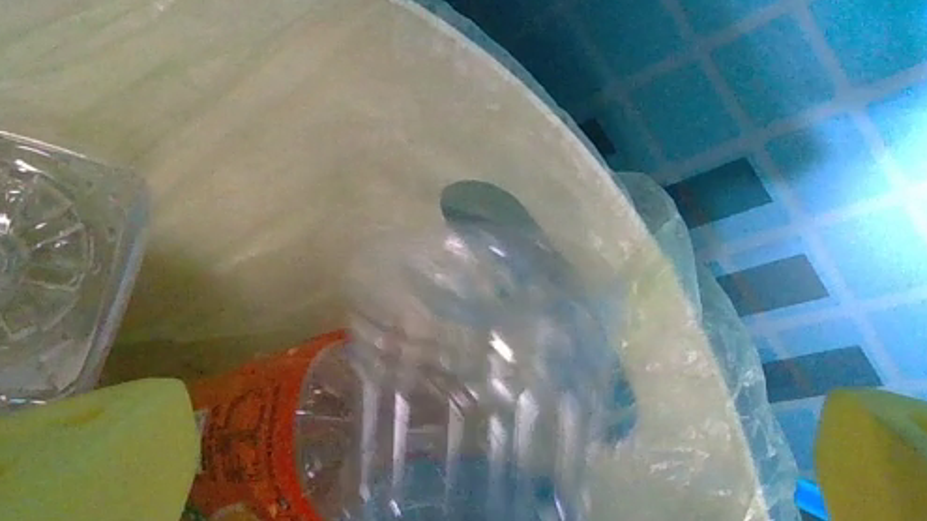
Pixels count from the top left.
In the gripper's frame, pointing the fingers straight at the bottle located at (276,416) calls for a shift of 6.5cm left and 8.8cm down.
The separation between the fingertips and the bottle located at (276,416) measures 13.7cm.
